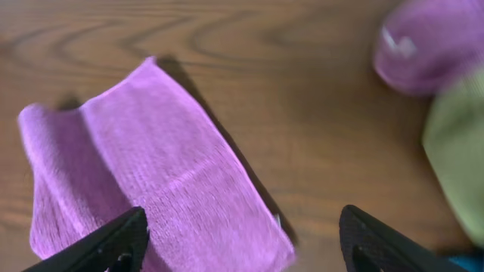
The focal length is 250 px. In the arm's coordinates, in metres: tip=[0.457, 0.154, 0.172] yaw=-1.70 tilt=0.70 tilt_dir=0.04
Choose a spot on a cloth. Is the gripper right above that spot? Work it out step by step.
Cloth: at (133, 150)
Going straight down, the gripper lands at: (262, 208)
Error right in the image ≈ -0.158 m
Error up in the image ≈ 0.066 m
Image right, in the arm's axes = (cos(yaw), sin(yaw)) = (cos(-1.70), sin(-1.70)) = (-0.129, -0.992)
Image up, in the arm's axes = (-sin(yaw), cos(yaw)) = (0.992, -0.129)
Move = error right × image right + error up × image up = -0.158 × (-0.129, -0.992) + 0.066 × (0.992, -0.129) = (0.086, 0.148) m
Goal = tip + move = (0.457, 0.154) + (0.086, 0.148) = (0.543, 0.302) m
Length of the move = √(0.086² + 0.148²) = 0.171 m
Lined up (within 0.02 m)? 0.171 ≥ 0.02, so no
